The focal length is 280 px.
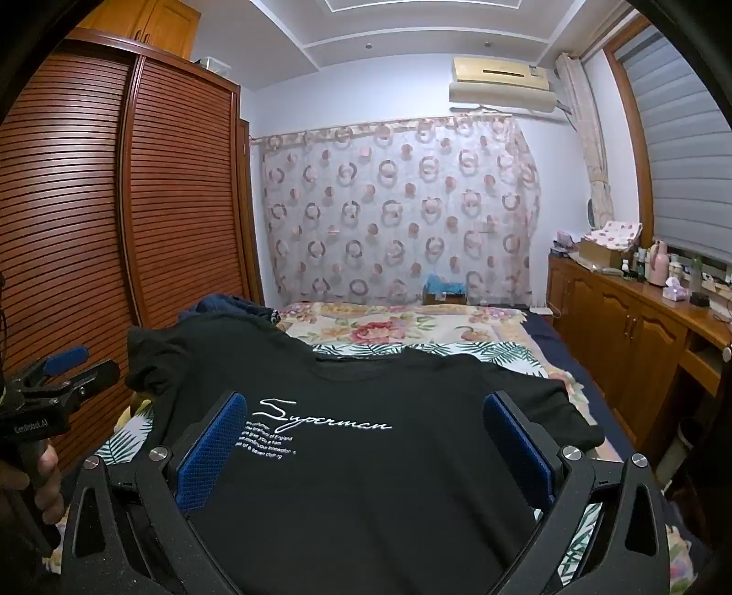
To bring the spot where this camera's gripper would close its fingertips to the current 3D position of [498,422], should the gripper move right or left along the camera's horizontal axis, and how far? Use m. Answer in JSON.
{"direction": "right", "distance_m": 0.049}

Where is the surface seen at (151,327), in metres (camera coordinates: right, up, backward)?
(-0.763, -0.056, -0.804)

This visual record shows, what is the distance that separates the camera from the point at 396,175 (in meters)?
1.930

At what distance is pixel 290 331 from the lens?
4.230ft

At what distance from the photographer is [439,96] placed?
5.383 feet

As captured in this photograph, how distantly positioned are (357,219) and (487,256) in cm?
101.2

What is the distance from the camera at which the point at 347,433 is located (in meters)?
0.339

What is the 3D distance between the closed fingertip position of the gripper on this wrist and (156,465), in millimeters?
96

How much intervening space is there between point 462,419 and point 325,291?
2044mm

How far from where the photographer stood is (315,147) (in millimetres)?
1951

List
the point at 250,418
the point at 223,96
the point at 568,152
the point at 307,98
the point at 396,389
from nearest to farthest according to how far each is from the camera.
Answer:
1. the point at 250,418
2. the point at 396,389
3. the point at 223,96
4. the point at 568,152
5. the point at 307,98

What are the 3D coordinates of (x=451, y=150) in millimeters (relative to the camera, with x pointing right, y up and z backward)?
(622, 1173, -1780)

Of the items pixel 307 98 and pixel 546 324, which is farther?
pixel 307 98

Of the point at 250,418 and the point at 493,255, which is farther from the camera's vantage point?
the point at 493,255

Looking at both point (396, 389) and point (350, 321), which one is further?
point (350, 321)

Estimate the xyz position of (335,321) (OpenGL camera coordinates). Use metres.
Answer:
(-0.152, -0.047, -1.418)

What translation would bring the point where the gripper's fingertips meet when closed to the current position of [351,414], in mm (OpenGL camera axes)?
(-21, -105, -245)

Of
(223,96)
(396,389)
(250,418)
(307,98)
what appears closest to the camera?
(250,418)

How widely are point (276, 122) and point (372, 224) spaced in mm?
1241

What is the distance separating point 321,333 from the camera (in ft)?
4.221

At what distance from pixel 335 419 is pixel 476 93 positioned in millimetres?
2181

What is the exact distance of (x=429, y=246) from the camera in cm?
205.1

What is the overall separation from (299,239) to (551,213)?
200.4cm

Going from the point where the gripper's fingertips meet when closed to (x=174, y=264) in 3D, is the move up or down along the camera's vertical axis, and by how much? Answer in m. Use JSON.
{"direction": "up", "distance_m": 0.220}

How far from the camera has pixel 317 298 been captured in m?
2.340

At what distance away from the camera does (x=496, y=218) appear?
6.081 feet

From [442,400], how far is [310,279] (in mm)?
2038
